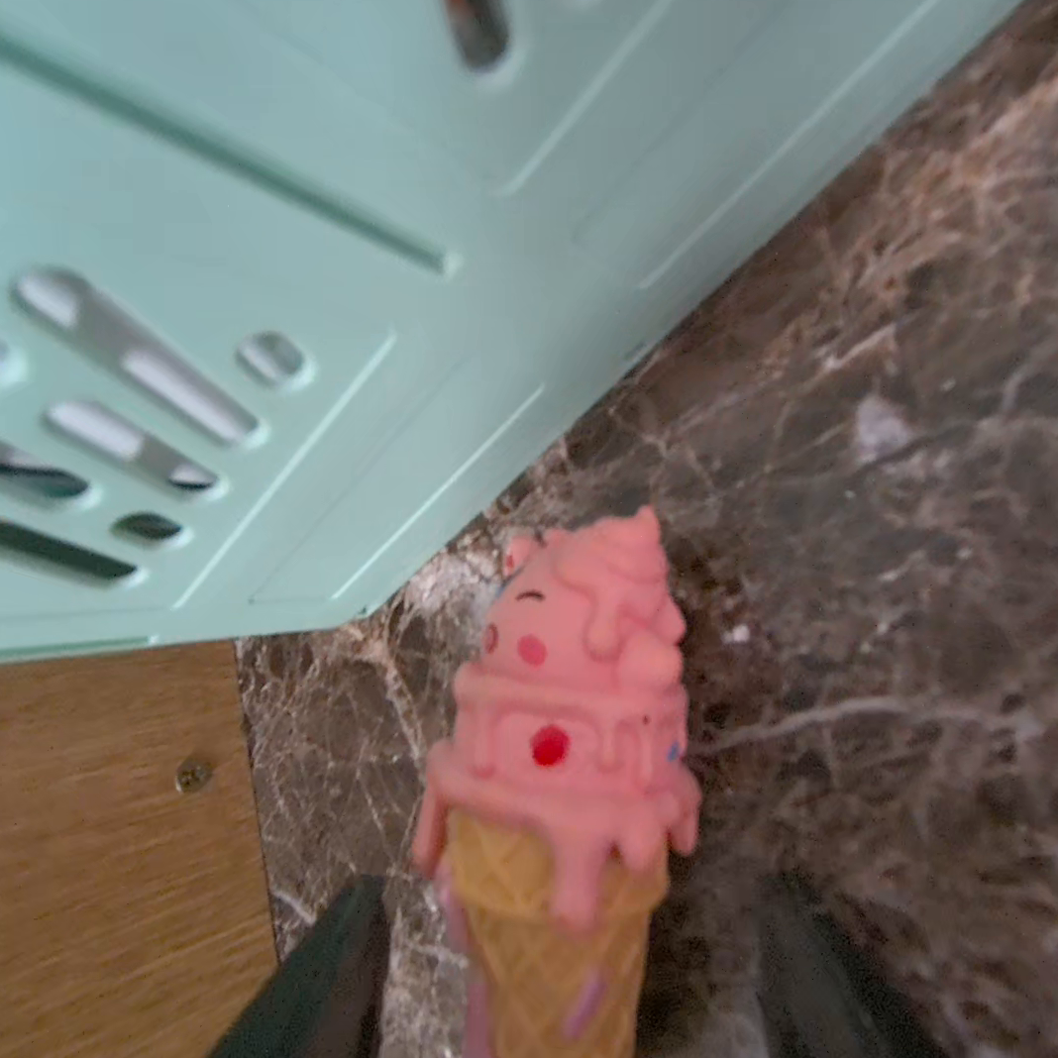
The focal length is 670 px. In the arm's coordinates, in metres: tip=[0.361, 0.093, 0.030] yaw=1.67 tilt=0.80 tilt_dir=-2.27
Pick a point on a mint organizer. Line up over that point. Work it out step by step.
Mint organizer: at (86, 299)
Going straight down, the gripper lands at: (574, 914)
Error right in the picture ≈ -0.010 m
Error up in the picture ≈ 0.066 m
Picture right, in the arm's axes = (cos(yaw), sin(yaw)) = (cos(1.67), sin(1.67)) = (-0.099, 0.995)
Picture up, in the arm's axes = (-sin(yaw), cos(yaw)) = (-0.995, -0.099)
Move = error right × picture right + error up × picture up = -0.010 × (-0.099, 0.995) + 0.066 × (-0.995, -0.099) = (-0.065, -0.016) m
Goal = tip + move = (0.361, 0.093) + (-0.065, -0.016) = (0.296, 0.077) m
Length of the move = √((-0.065)² + (-0.016)²) = 0.067 m
Already lined up (within 0.02 m)? 0.067 ≥ 0.02, so no
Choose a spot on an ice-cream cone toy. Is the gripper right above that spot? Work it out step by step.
Ice-cream cone toy: at (550, 764)
Going straight down, the gripper lands at: (574, 914)
Error right in the picture ≈ 0.006 m, after correcting for the viewing angle (in raw pixels, the point is left of the landing spot)
Error up in the picture ≈ 0.023 m
Picture right, in the arm's axes = (cos(yaw), sin(yaw)) = (cos(1.67), sin(1.67)) = (-0.099, 0.995)
Picture up, in the arm's axes = (-sin(yaw), cos(yaw)) = (-0.995, -0.099)
Move = error right × picture right + error up × picture up = 0.006 × (-0.099, 0.995) + 0.023 × (-0.995, -0.099) = (-0.023, 0.004) m
Goal = tip + move = (0.361, 0.093) + (-0.023, 0.004) = (0.338, 0.097) m
Length of the move = √((-0.023)² + 0.004²) = 0.023 m
Lined up (within 0.02 m)? 0.023 ≥ 0.02, so no
